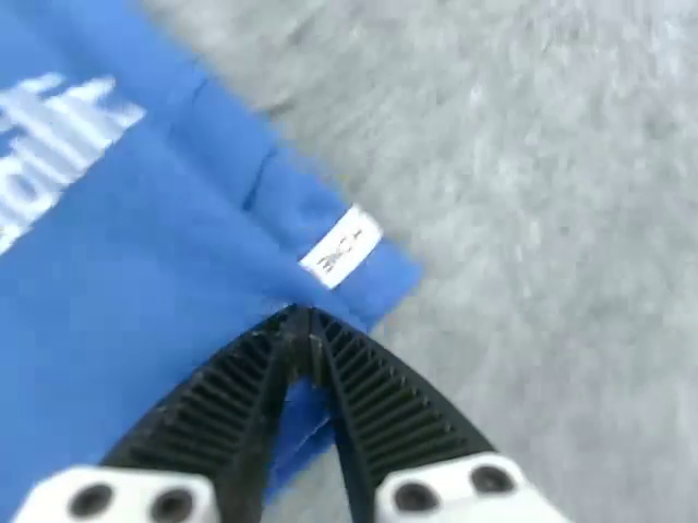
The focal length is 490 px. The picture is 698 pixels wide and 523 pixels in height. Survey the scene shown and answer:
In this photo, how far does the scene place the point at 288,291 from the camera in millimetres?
126

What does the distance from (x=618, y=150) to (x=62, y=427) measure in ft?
0.516

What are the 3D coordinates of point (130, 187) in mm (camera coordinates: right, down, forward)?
(-49, -16, 115)

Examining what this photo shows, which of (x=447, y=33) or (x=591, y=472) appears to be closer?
(x=447, y=33)

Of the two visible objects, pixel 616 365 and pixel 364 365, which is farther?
pixel 616 365

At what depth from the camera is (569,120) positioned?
0.403ft

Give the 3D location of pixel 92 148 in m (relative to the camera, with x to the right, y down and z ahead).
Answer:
(-0.056, -0.024, 0.112)

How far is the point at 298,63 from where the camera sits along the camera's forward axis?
115 millimetres

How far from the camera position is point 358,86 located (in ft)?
0.385

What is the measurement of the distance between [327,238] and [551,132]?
61mm

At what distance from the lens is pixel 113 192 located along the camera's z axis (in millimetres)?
115

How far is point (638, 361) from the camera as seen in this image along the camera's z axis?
0.460 ft

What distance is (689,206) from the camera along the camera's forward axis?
131 mm

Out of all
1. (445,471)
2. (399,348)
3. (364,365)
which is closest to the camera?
(445,471)

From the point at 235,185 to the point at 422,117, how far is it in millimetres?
48

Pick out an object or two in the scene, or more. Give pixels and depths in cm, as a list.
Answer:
- blue shirt [131, 272]: 12.0 cm
- white label [340, 247]: 12.3 cm

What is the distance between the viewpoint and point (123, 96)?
111 mm

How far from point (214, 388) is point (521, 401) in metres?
0.088
